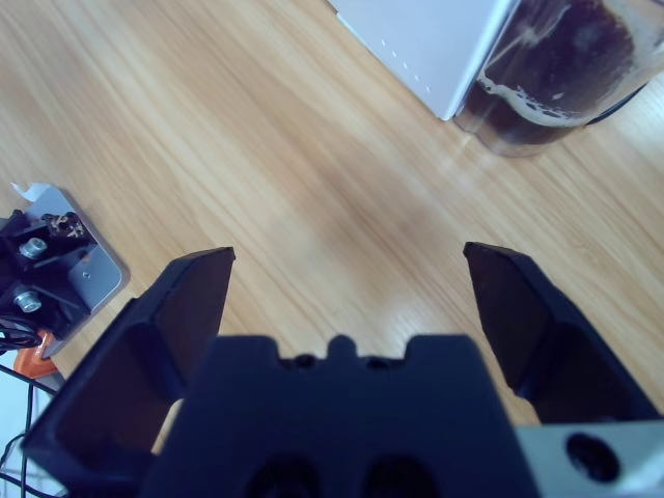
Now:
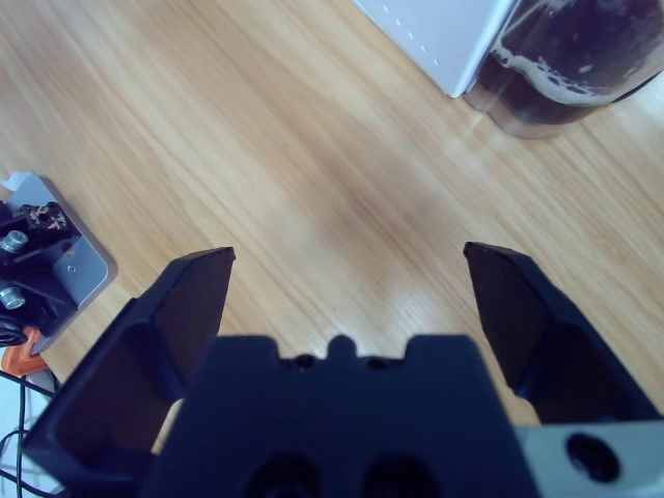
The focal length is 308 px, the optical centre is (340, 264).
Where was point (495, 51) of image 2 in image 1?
[480, 80]
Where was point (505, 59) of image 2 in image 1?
[489, 87]
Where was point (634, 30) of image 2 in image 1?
[597, 62]
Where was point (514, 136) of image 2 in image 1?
[500, 155]
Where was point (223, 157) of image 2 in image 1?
[233, 172]
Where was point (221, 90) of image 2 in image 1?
[233, 112]
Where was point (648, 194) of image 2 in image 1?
[626, 207]
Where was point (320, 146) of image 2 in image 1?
[323, 163]
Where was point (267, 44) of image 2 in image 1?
[275, 71]
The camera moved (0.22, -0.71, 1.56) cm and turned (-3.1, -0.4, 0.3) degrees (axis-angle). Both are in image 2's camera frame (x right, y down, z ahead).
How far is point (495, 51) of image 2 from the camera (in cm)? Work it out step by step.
Match in image 1: (480, 80)
Lens distortion: small
Without the rotation = (480, 80) rotated by (3.1, 0.4, -0.3) degrees = (487, 55)
Shift in x = 487 − 495 = -8 px, too small to triangulate
Depth by eye ≈ 16.1 cm
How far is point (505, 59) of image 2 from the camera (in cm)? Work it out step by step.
Match in image 1: (489, 87)
Lens distortion: small
Without the rotation = (489, 87) rotated by (3.1, 0.4, -0.3) degrees = (496, 63)
Shift in x = 496 − 505 = -9 px, too small to triangulate
Depth by eye ≈ 16.0 cm
